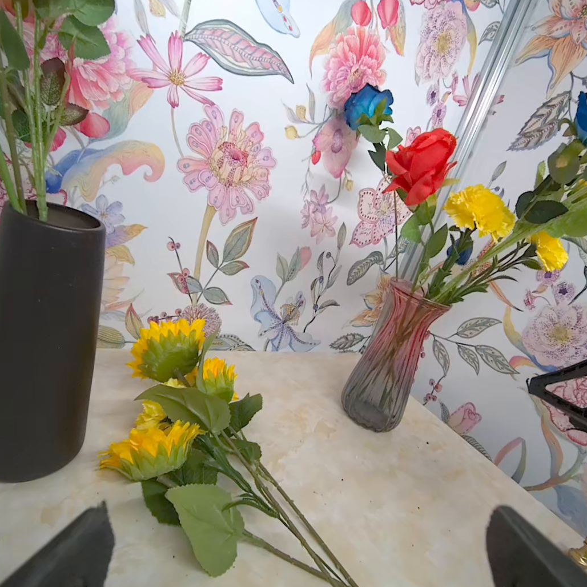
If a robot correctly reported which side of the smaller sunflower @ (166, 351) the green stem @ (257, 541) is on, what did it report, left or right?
right
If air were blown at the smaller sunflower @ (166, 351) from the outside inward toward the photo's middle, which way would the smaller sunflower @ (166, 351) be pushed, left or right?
right
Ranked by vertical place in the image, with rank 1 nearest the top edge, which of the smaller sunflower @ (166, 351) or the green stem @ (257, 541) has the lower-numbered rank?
the smaller sunflower
